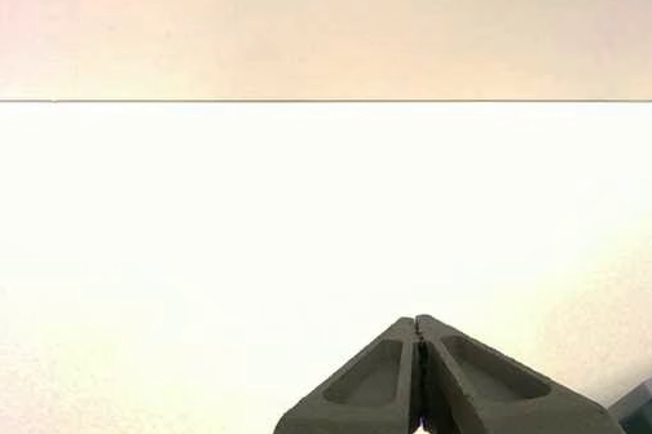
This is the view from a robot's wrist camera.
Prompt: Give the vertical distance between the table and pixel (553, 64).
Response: Roughly 4.0 cm.

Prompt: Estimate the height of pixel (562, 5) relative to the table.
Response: Roughly 9.9 cm.

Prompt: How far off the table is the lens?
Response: Roughly 35.9 cm.

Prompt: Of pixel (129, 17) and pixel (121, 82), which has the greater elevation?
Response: Pixel (129, 17).

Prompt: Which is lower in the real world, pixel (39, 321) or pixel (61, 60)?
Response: Pixel (39, 321).

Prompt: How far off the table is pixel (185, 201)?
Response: Roughly 0.0 cm.

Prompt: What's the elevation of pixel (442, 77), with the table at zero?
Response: Roughly 2.4 cm.

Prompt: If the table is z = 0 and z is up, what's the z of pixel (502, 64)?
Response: Roughly 3.9 cm.

